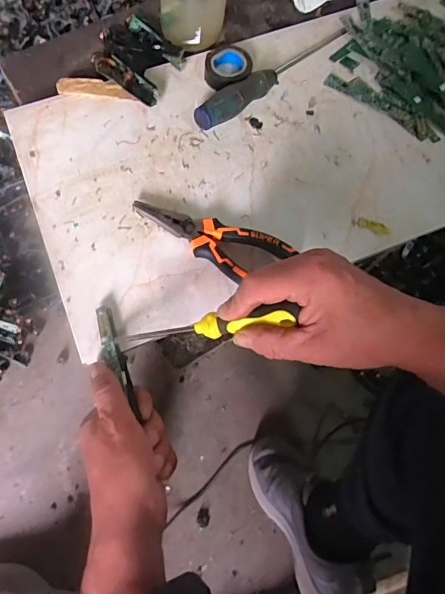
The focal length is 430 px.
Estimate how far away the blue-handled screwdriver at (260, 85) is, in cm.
48.4
